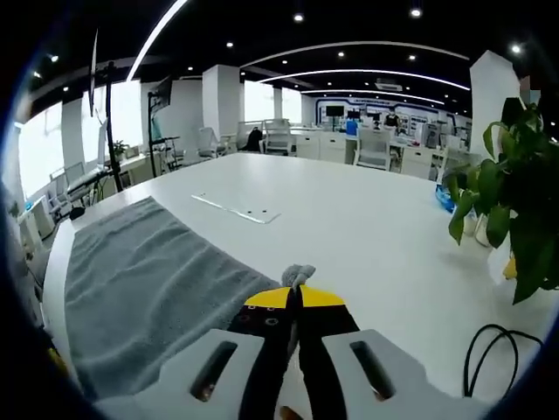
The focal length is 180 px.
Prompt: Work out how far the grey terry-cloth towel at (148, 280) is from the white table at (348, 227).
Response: 0.366 meters

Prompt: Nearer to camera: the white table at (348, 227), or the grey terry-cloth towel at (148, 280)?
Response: The grey terry-cloth towel

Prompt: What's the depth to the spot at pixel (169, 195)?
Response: 0.517 meters

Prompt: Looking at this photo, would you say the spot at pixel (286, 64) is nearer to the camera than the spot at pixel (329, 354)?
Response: No

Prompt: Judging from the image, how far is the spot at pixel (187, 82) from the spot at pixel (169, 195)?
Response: 5.269 meters

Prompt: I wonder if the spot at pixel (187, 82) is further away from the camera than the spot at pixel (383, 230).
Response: Yes

